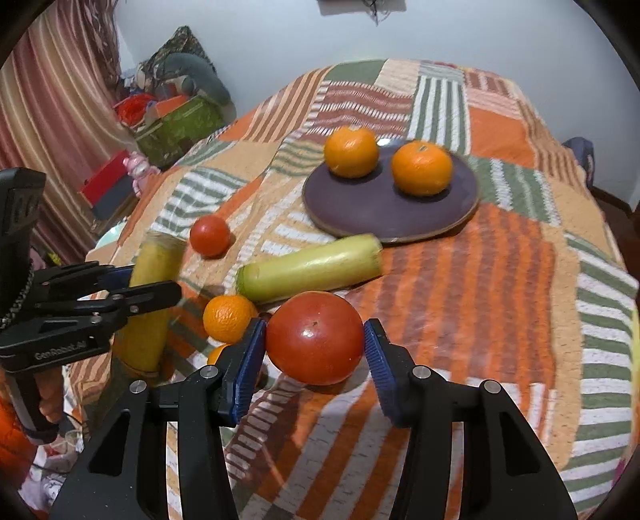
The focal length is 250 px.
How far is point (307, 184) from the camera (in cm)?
27.6
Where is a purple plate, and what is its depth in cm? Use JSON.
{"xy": [367, 205], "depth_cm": 24.5}
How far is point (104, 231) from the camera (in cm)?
72.4
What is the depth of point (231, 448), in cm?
10.8
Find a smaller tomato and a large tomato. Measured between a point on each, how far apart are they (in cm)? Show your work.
Smaller tomato: at (210, 235), depth ≈ 23.7 cm
Large tomato: at (316, 333), depth ≈ 10.2 cm
Offset in the image plane ≈ 12.1 cm
Depth offset = 23.7 − 10.2 = 13.5 cm
Total distance = √(offset in the image plane² + depth offset²) = √(12.1² + 13.5²) = 18.1 cm
